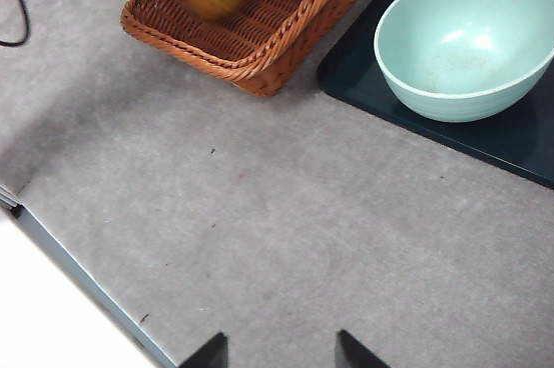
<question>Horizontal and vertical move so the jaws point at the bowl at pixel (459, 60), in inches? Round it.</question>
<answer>Right by 6 in, then up by 3 in</answer>
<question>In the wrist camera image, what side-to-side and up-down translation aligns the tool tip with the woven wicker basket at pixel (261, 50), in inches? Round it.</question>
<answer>Left by 1 in, then up by 3 in</answer>
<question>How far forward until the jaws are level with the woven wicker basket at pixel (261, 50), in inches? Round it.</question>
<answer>11 in</answer>
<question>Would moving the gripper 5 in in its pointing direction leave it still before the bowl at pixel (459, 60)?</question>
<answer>Yes</answer>
